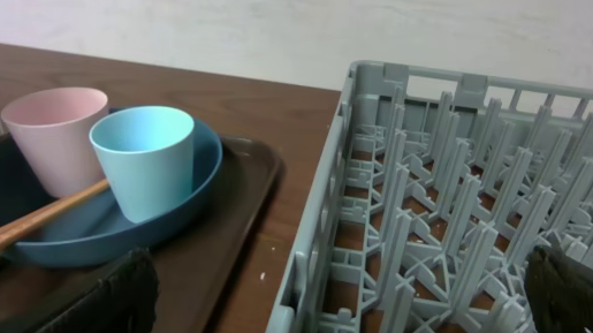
If the pink cup at (68, 169) were slid sideways to the nearer side edge of the photo, which edge would it reach, left or right? Return JSON.
=> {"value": "left"}
With image rows numbered from the top starting at zero, is the row number of the pink cup at (68, 169) smaller than that of the chopstick at (12, 232)? Return JSON.
=> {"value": "yes"}
